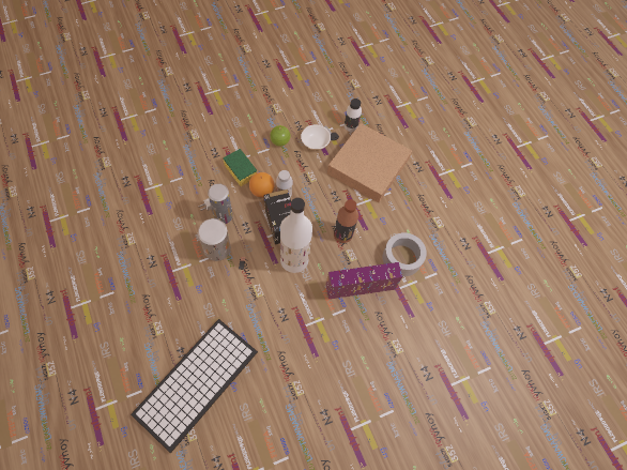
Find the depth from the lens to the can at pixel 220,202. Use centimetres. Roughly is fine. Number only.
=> 126
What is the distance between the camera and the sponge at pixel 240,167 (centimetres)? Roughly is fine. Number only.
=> 141
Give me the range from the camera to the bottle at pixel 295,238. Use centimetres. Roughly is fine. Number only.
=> 114
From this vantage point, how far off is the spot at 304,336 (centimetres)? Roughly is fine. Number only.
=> 124
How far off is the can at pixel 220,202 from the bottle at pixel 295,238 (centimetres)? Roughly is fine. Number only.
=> 25
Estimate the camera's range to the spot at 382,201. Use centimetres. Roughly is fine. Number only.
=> 143
